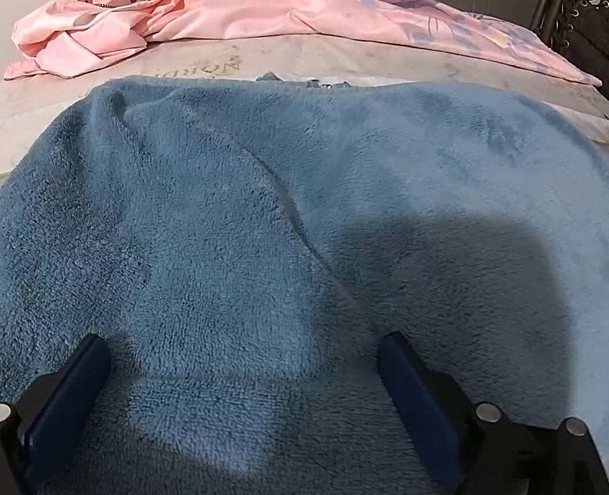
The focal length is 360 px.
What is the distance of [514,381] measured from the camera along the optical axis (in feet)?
0.327

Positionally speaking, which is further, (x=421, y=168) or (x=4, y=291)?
(x=421, y=168)

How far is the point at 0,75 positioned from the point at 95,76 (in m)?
0.528

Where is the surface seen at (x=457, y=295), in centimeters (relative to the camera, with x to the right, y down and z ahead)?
(5.5, 1.7, 12.0)

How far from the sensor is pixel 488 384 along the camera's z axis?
0.100 meters

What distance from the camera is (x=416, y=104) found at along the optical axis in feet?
0.669

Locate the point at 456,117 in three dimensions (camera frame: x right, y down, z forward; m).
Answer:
(0.098, -0.080, 0.202)

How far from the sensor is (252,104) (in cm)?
19.4

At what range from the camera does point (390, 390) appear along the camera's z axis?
3.92 inches

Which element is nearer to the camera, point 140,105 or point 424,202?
point 424,202

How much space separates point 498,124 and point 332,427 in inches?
8.27

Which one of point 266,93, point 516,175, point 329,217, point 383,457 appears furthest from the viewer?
point 266,93

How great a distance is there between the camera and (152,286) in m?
0.117

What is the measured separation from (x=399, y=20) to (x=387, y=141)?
0.325 metres

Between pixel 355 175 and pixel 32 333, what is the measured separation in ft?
0.473

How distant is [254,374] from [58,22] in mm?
497

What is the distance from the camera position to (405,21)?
385mm

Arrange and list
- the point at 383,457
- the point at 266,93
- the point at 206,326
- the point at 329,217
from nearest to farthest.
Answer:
the point at 383,457 → the point at 206,326 → the point at 329,217 → the point at 266,93

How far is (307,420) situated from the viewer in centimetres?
9.2

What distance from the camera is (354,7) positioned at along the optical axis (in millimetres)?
373

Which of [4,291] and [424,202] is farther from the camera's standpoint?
[424,202]

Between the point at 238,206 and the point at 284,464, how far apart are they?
0.097 meters

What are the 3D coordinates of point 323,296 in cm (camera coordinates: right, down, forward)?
(0.6, 1.6, 11.7)
